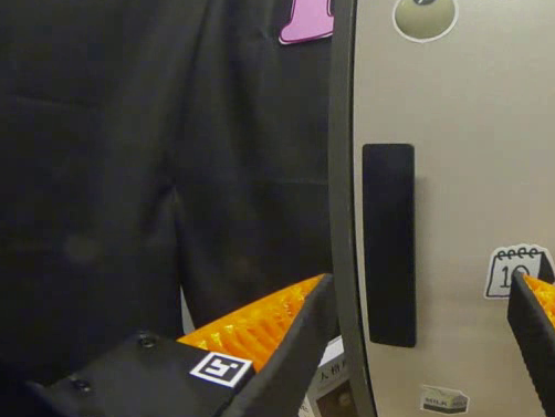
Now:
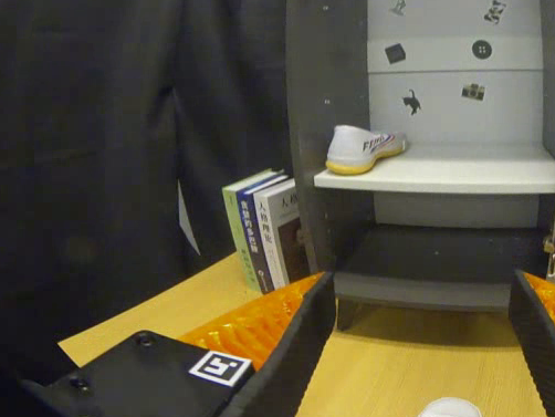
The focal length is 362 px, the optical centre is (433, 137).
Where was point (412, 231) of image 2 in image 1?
hidden
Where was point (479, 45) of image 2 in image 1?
hidden
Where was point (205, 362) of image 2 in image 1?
on the gripper
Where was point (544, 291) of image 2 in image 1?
on the gripper
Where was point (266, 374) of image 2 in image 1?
on the gripper
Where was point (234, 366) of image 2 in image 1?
on the gripper
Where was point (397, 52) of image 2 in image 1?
hidden
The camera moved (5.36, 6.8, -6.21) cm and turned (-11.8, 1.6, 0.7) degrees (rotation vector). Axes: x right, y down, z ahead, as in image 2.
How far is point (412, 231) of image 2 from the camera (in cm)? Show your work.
Same point in image 1: hidden, so can't triangulate
Estimated depth ≈ 64.3 cm
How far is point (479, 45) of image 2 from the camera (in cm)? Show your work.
Same point in image 1: hidden, so can't triangulate
Estimated depth ≈ 66.6 cm
